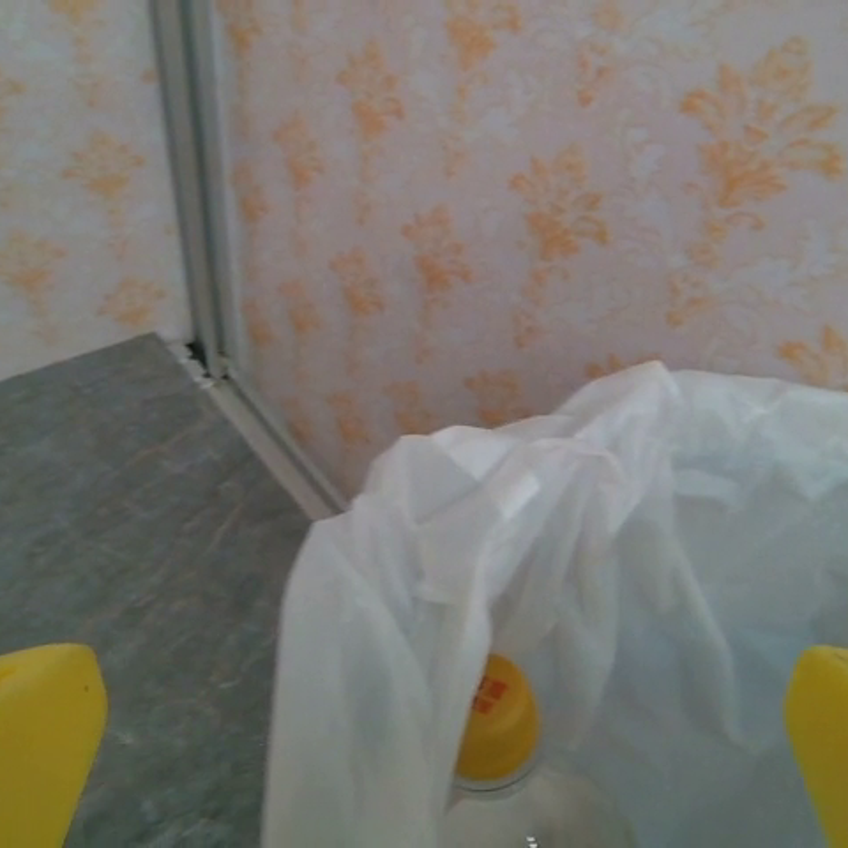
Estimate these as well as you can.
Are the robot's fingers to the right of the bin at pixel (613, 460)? no
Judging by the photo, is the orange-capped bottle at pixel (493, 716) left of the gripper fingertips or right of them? right
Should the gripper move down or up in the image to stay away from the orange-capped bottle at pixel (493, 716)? up
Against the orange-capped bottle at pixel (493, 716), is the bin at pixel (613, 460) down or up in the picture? up
